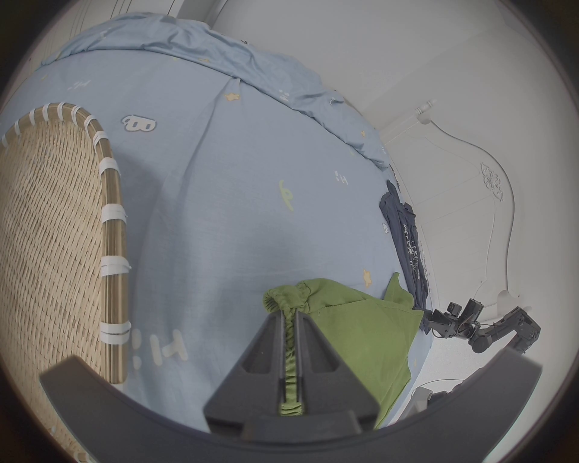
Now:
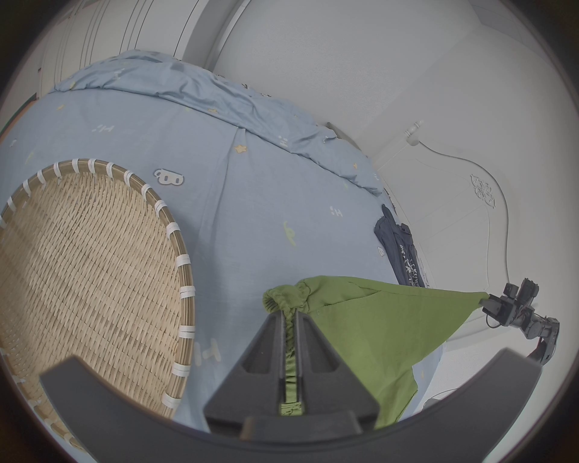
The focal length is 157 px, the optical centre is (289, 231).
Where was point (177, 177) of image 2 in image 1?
[149, 123]
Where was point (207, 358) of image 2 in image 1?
[168, 356]
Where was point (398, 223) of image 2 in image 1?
[402, 202]
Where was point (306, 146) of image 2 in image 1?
[311, 104]
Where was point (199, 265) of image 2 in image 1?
[158, 227]
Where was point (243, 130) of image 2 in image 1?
[238, 80]
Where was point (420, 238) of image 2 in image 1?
[422, 220]
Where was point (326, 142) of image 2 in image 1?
[332, 104]
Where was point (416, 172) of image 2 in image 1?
[424, 151]
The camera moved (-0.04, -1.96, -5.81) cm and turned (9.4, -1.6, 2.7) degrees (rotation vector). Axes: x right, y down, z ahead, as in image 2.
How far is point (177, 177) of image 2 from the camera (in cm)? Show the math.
Match in image 1: (149, 123)
Lens distortion: too large to triangulate
Estimated depth ~ 21.6 cm
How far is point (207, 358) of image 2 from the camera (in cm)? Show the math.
Match in image 1: (168, 356)
Lens distortion: too large to triangulate
Estimated depth ~ 12.7 cm
